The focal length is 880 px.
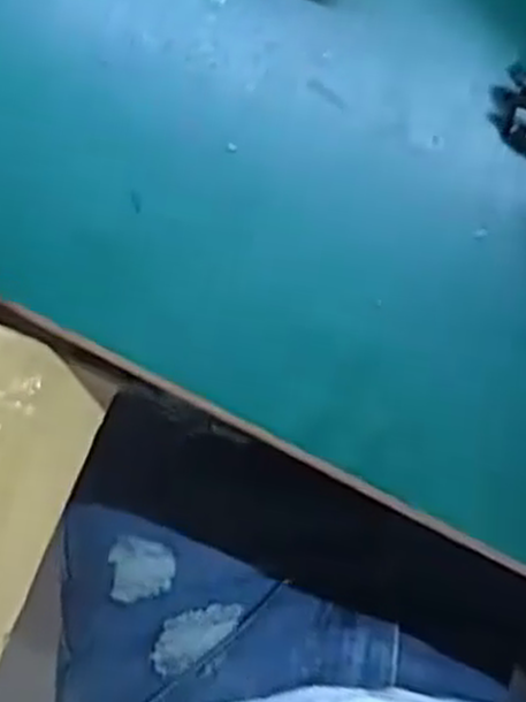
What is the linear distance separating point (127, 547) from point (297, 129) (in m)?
0.26

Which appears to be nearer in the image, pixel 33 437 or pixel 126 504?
pixel 33 437

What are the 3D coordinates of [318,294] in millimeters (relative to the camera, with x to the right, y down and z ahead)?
(22, -25, 370)

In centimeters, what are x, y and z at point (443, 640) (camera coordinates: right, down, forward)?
(9.6, 15.1, 53.2)

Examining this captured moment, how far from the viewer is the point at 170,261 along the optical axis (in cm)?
37.2

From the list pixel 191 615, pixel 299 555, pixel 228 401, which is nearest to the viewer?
pixel 228 401

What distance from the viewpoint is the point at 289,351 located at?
0.37m

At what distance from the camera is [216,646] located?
0.48 metres

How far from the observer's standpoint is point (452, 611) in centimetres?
53.2

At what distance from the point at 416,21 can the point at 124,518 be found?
31.8 cm

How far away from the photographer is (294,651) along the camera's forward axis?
1.573 ft

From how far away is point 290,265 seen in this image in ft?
1.22

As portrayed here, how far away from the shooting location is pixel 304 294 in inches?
14.59

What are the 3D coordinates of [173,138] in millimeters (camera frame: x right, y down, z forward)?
(-39, -92, 371)

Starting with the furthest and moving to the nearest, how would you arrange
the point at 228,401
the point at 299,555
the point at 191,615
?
the point at 299,555 > the point at 191,615 > the point at 228,401

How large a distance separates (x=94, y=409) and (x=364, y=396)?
0.13 meters

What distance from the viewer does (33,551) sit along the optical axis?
1.332 feet

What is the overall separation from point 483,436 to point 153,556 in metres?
0.21

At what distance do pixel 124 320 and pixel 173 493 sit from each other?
201 mm

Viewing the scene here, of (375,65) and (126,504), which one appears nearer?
(375,65)

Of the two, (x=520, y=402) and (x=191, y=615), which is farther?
(x=191, y=615)

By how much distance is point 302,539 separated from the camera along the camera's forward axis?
54.7 cm

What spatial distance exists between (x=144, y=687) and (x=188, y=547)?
0.237 ft
